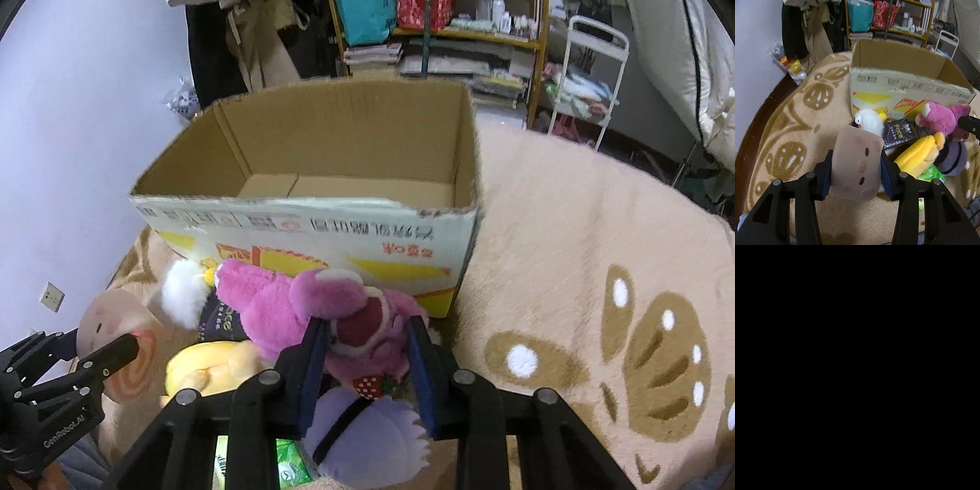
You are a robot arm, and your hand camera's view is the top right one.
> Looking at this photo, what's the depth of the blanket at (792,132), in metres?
Around 0.234 metres.
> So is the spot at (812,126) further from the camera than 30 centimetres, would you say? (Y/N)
N.
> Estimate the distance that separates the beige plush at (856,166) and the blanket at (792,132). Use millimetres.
Around 203 millimetres.
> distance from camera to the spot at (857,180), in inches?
Around 3.6 inches.
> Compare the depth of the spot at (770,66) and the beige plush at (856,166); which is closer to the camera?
The beige plush at (856,166).
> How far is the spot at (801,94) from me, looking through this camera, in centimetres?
Around 29.2 centimetres.
